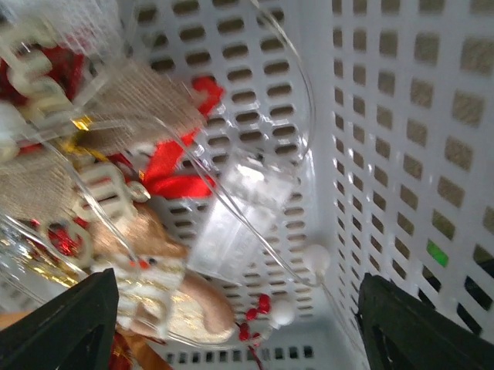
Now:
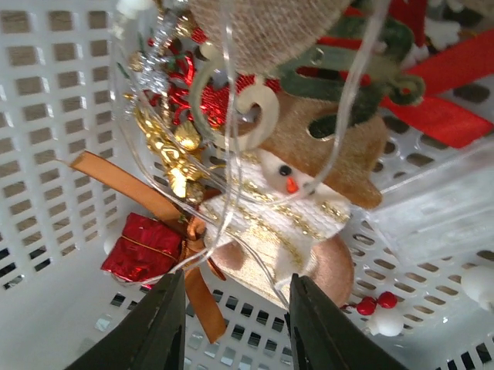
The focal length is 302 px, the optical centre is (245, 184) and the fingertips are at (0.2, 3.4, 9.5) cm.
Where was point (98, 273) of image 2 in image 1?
out of view
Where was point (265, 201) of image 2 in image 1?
[131, 283]
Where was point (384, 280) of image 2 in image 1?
[261, 285]
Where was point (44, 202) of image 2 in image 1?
out of view
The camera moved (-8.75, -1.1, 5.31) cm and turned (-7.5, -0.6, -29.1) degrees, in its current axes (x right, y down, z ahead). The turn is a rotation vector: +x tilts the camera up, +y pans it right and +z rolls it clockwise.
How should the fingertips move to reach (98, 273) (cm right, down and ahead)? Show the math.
Same point in image 1: out of view, so can't triangulate
Depth ≈ 17.8 cm
Right of the camera = (x - centre x) · depth / focal length = (98 - 245) · 17.8 / 302 = -8.7 cm
Down from the camera = (y - centre y) · depth / focal length = (273 - 184) · 17.8 / 302 = 5.2 cm
From the fingertips = (right, down, depth) - fingertips = (-8.7, 5.2, 17.8) - (0.2, 3.4, 9.5) = (-8.9, 1.8, 8.3) cm
Between the fingers? no
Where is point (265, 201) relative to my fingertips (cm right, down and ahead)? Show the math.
Same point in image 1: (131, 283)
Lens distortion: small
Without the rotation = (131, 283) rotated by (7.5, 0.6, 29.1) degrees = (114, 178)
Disparity in x = 114 - 265 = -151 px
Pixels from centre = 114 - 245 = -131 px
Depth = (focal length · move right - pixels from centre · move ahead) / disparity = (302 · (-8.75) - (-131) · 5.31) / (-151) = (-2642.5 - (-695.61)) / (-151) = -1946.89 / (-151) = 12.9 cm
Right of the camera = (x - centre x) · depth / focal length = (265 - 245) · 12.9 / 302 = 0.9 cm
Down from the camera = (y - centre y) · depth / focal length = (201 - 184) · 12.9 / 302 = 0.7 cm
From the fingertips = (right, down, depth) - fingertips = (0.9, 0.7, 12.9) - (0.2, 3.4, 9.5) = (0.7, -2.7, 3.4) cm
Between the fingers? no
